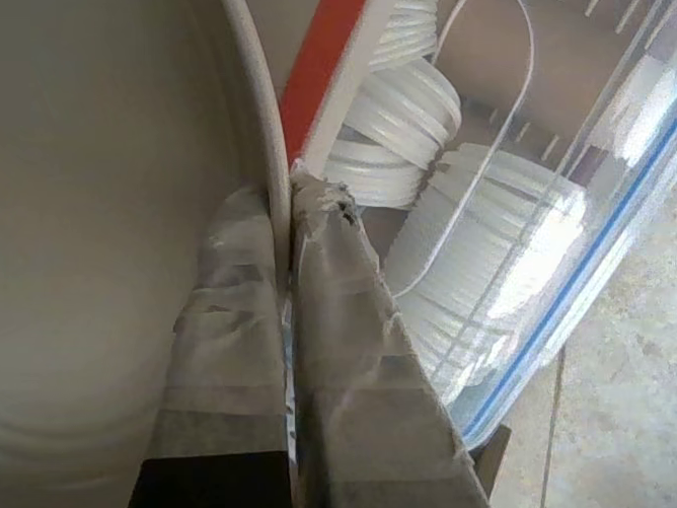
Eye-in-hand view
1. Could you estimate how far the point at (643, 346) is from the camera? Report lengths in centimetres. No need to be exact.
61 centimetres
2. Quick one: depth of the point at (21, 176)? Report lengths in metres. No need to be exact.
0.16 metres
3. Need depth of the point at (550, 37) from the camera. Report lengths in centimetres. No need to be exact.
31 centimetres
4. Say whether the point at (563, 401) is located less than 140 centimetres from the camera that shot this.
Yep
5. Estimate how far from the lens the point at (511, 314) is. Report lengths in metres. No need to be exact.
0.33 metres
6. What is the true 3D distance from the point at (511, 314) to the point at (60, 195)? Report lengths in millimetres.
229 millimetres
